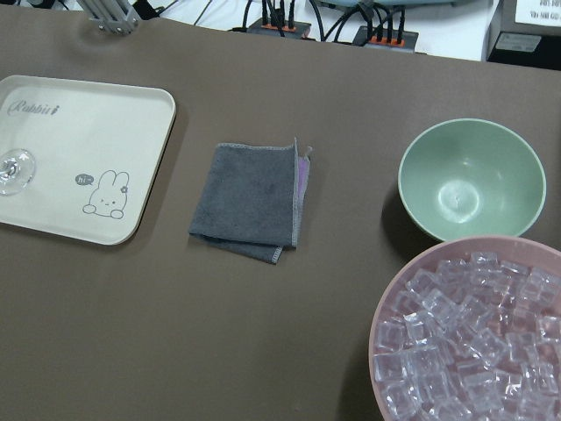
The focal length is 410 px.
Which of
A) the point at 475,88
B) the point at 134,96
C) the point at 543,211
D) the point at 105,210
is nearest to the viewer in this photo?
the point at 543,211

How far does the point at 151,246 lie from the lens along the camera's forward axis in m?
0.49

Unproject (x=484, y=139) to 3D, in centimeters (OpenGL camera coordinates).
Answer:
(20.9, 7.2, -41.7)

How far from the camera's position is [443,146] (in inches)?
16.96

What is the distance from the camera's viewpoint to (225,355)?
0.44 meters

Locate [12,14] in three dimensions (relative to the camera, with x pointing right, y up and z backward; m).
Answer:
(-0.451, 0.327, -0.676)

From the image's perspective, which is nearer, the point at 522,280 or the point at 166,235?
the point at 522,280

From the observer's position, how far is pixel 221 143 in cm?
51.4

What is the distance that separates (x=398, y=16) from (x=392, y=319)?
47.1cm

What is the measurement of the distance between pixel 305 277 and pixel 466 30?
1.543ft

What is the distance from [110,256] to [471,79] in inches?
19.28

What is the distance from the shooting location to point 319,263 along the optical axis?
0.45 meters

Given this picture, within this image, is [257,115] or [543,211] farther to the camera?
[257,115]

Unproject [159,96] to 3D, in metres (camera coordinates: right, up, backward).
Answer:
(-0.169, 0.156, -0.560)

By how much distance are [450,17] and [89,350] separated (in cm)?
69.1

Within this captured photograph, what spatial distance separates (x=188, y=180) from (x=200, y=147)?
0.05 m

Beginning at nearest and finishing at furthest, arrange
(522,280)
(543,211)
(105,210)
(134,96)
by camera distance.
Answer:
1. (522,280)
2. (543,211)
3. (105,210)
4. (134,96)

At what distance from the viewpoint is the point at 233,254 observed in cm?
47.1

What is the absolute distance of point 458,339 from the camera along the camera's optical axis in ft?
1.18

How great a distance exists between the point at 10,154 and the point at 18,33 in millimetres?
229

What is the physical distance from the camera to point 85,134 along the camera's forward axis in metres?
0.57

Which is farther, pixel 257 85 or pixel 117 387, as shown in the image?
pixel 257 85

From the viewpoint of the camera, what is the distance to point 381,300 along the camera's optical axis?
0.33 metres
